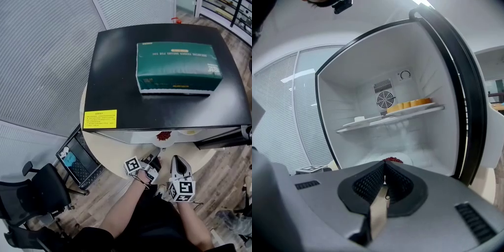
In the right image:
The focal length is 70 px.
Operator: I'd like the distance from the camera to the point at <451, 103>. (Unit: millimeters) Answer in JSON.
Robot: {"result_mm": 105}
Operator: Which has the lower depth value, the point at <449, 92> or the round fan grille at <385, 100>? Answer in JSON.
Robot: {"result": "point at <449, 92>"}
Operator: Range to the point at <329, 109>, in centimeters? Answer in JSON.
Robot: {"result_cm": 26.4}
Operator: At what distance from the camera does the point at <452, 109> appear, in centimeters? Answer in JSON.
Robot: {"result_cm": 10.5}
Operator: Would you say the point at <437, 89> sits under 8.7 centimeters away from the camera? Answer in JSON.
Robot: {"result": false}
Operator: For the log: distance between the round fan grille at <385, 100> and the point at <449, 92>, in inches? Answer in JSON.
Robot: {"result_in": 10.5}
